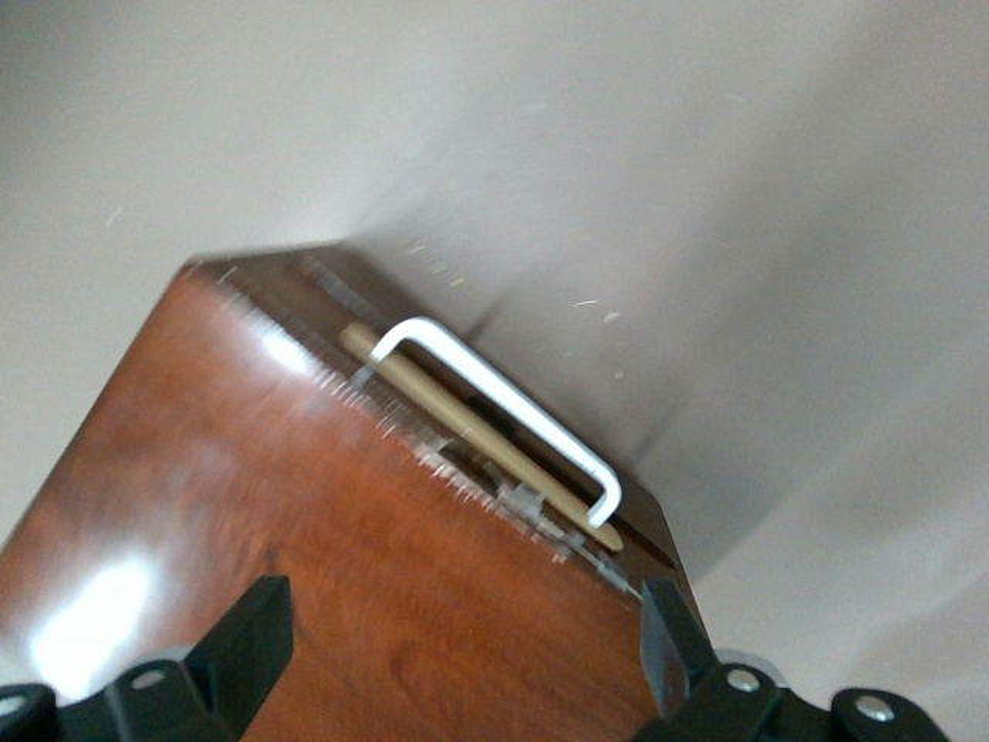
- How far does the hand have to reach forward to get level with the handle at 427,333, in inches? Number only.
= 7.0
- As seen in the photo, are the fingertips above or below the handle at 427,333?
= below
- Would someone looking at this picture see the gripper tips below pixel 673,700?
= no
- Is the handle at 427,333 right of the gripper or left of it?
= left
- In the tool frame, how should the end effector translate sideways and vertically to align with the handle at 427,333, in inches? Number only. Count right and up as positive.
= [-1.2, 2.8]
